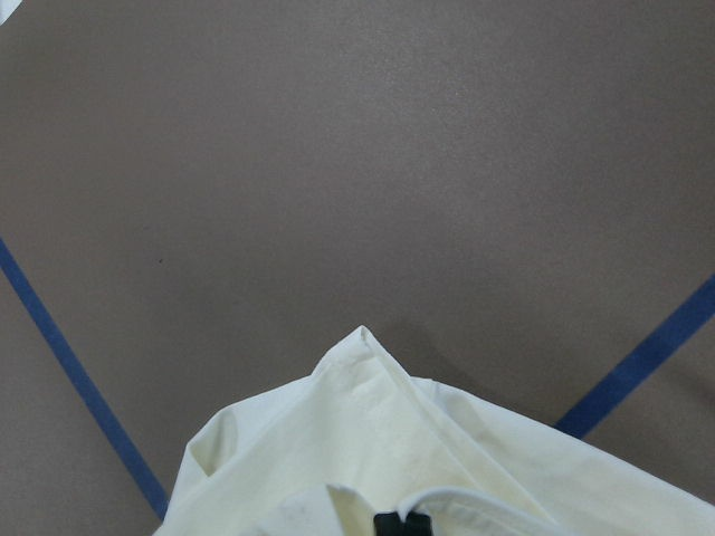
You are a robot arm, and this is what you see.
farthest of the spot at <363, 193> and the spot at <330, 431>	spot at <363, 193>
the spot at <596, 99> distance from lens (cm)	21.4
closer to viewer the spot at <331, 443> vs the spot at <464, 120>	spot at <331, 443>
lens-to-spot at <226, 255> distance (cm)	25.4
